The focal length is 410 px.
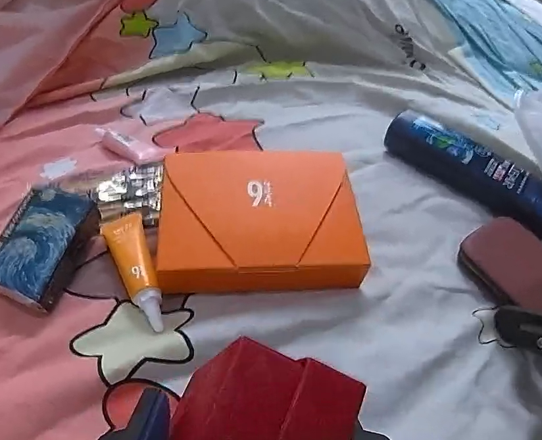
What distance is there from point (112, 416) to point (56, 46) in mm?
358

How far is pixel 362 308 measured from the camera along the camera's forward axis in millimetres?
187

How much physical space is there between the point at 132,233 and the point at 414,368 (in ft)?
0.51

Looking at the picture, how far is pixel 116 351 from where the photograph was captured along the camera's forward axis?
164 mm

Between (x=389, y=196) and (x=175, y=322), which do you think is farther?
(x=389, y=196)

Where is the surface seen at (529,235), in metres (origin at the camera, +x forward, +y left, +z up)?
(0.214, -0.160, -0.002)

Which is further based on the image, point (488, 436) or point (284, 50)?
point (284, 50)

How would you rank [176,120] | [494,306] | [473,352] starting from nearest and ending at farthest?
[473,352] → [494,306] → [176,120]

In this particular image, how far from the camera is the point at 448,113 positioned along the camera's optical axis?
1.078 ft

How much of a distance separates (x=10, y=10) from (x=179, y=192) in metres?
0.32

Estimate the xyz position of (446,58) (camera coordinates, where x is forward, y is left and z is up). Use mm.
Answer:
(464, -227, 218)

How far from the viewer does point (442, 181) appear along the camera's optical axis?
0.27 metres

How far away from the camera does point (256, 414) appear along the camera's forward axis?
3.11 inches

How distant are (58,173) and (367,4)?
1.174 ft

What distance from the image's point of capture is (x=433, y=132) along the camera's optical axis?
0.871 ft

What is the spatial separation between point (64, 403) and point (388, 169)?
24.0cm

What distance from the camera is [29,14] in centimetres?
31.8

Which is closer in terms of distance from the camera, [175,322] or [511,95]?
[175,322]

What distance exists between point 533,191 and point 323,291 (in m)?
0.16

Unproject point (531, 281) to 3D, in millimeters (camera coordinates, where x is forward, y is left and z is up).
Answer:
(188, -143, -26)

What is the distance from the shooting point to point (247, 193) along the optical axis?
0.665 feet

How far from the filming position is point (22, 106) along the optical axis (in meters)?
0.34

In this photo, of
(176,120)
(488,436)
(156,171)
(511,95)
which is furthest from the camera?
(511,95)
